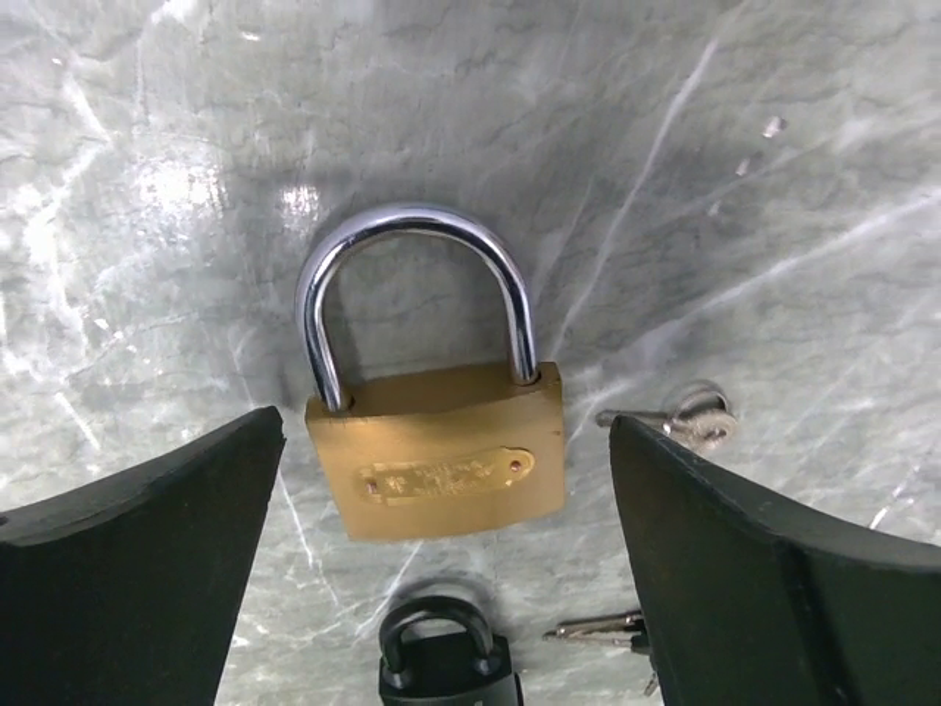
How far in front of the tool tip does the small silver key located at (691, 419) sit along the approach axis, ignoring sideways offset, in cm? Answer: 1.7
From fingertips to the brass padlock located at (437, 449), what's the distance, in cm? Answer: 0.7
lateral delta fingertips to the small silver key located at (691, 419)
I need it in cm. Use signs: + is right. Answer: +7.4
